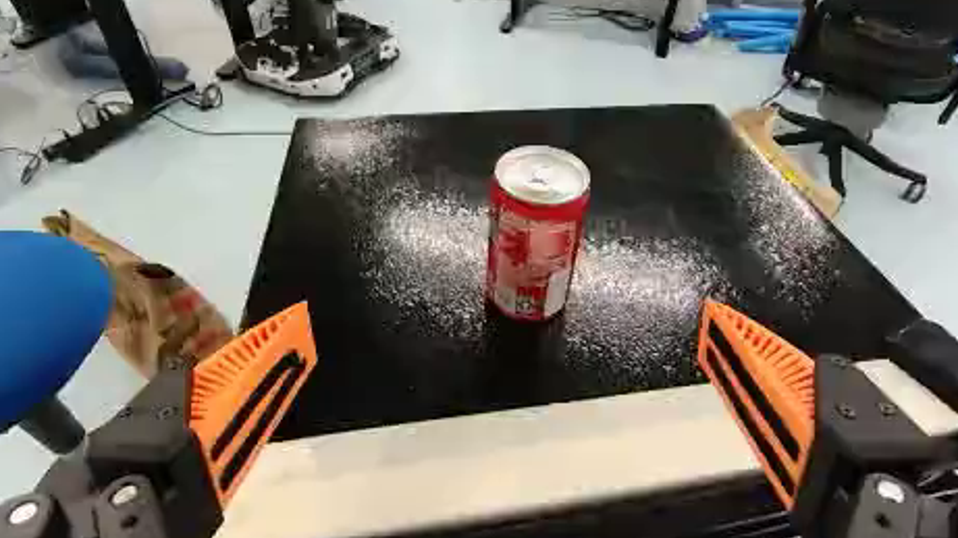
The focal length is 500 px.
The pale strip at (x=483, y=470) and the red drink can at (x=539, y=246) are 122 mm apart.
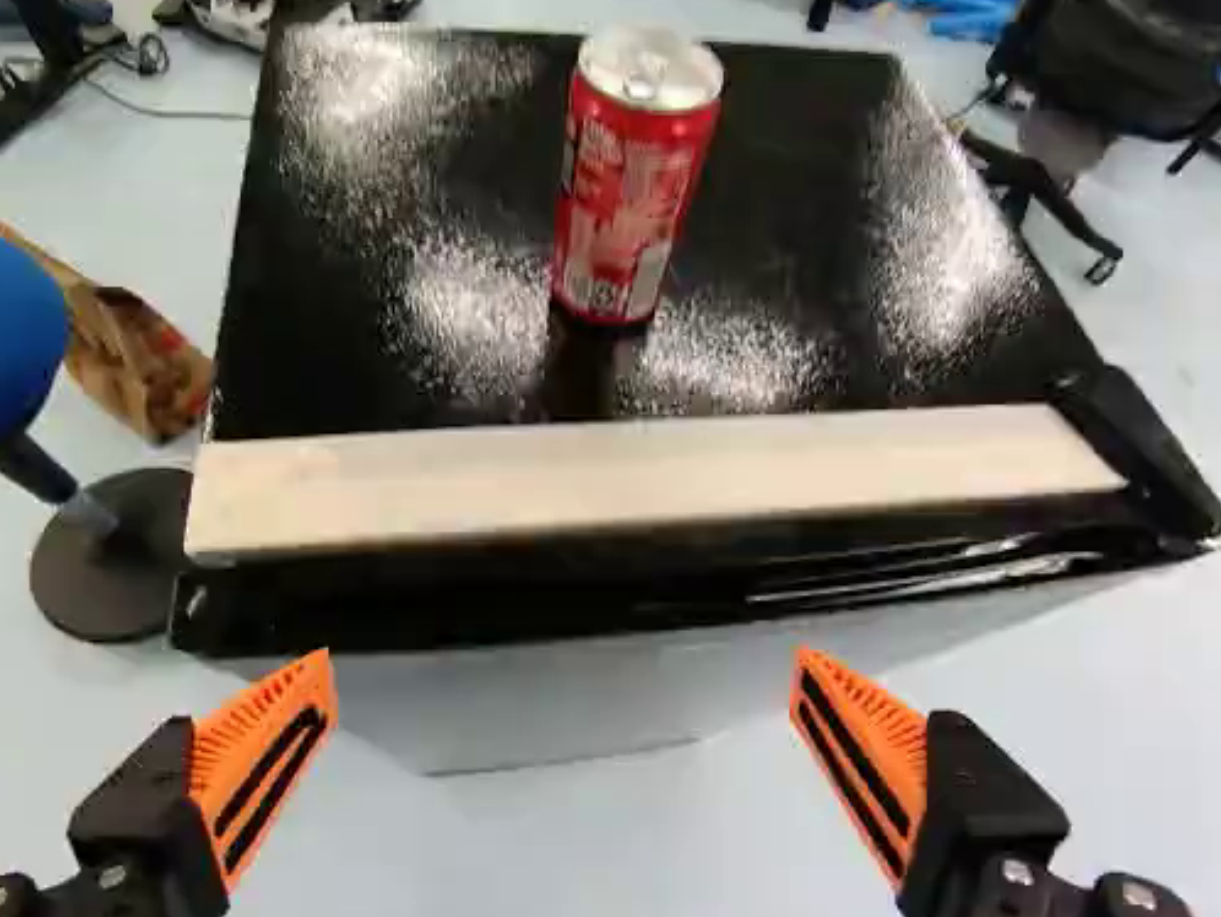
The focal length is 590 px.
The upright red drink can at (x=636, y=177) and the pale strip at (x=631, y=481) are 122 mm apart.
